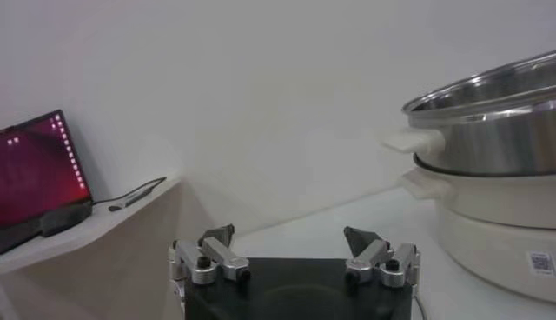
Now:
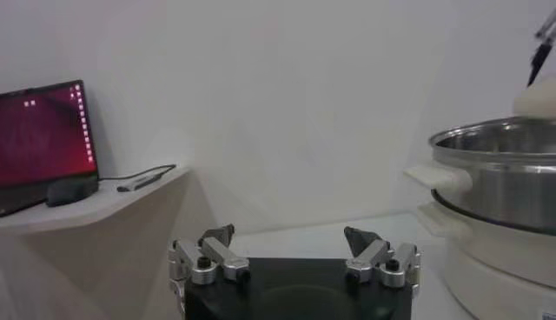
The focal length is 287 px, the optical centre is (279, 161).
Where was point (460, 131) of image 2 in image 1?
[434, 95]
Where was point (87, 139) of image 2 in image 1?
[75, 167]
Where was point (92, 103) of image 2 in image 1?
[75, 131]
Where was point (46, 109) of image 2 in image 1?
[30, 144]
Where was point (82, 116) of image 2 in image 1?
[67, 145]
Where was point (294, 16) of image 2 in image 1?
[257, 11]
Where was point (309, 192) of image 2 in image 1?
[302, 182]
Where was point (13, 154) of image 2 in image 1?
[5, 193]
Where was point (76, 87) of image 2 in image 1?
[57, 117]
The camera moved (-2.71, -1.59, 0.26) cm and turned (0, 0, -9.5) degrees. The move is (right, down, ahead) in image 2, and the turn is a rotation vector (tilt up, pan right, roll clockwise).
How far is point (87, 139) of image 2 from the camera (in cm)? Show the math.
Same point in image 1: (75, 167)
Lens distortion: small
With the camera's turn undone = (75, 167) rotated by (0, 0, 9.5) degrees = (77, 133)
Disparity in x = 77 − 87 = -10 px
Pixels from centre = 77 − 279 = -202 px
Depth = (focal length × move right − pixels from centre × move ahead) ÷ disparity = (287 × (-2.71) − (-202) × 0.26) ÷ (-10) = (-777.77 − (-52.52)) ÷ (-10) = -725.25 ÷ (-10) = 72.5 cm
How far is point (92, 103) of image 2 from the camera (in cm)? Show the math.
Same point in image 1: (75, 131)
Lens distortion: small
With the camera's turn undone = (75, 131) rotated by (0, 0, 9.5) degrees = (83, 98)
Disparity in x = 83 − 92 = -9 px, too small to triangulate
Estimated depth ≈ 74.1 cm
